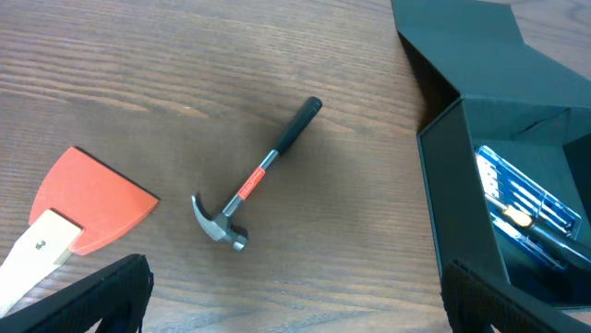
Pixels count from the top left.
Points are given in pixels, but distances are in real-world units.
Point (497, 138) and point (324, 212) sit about 23.4 centimetres from each other.
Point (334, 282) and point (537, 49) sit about 45.7 centimetres from each other.
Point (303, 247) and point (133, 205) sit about 15.8 centimetres from each other.
